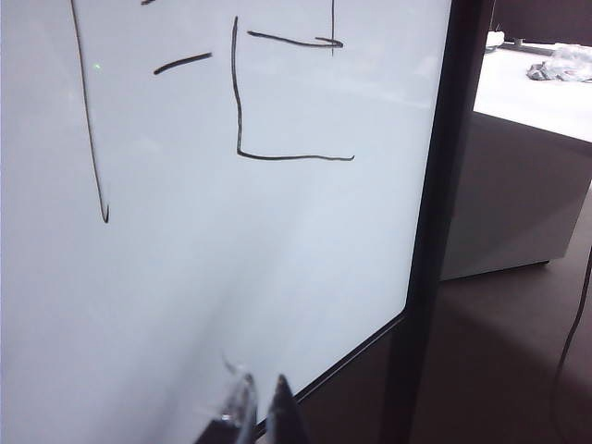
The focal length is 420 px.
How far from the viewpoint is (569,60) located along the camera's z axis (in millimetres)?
1008

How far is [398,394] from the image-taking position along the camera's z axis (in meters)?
0.576

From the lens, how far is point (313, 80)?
0.252 meters

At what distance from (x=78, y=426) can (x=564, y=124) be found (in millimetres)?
825

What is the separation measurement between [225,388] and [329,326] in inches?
4.32

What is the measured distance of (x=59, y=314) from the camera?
20.1 centimetres

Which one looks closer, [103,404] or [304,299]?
[103,404]

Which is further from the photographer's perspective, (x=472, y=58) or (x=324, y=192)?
(x=472, y=58)

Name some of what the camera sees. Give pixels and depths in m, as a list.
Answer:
- pale cabinet (518, 194): 1.379 m
- board (231, 277): 0.270 m
- answer (277, 93): 0.238 m

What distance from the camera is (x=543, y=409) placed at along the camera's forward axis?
3.566 feet

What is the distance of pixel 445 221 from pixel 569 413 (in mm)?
979

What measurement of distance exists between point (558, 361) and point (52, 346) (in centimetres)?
136.5

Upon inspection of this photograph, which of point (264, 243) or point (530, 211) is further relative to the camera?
point (530, 211)

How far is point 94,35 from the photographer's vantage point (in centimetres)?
16.7

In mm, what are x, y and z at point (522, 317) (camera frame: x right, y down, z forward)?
(707, 307, 1367)

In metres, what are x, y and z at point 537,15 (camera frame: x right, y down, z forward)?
(0.738, -0.656, 1.326)

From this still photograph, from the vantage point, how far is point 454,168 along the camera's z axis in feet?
1.267

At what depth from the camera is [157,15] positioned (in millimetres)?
179
